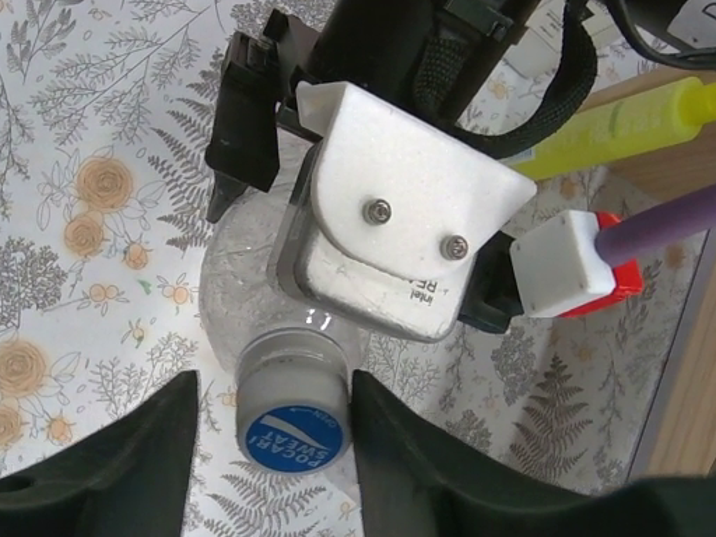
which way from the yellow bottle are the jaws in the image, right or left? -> left
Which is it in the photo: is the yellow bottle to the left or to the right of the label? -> right
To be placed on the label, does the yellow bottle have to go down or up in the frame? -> down
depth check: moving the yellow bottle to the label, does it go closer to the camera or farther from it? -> closer
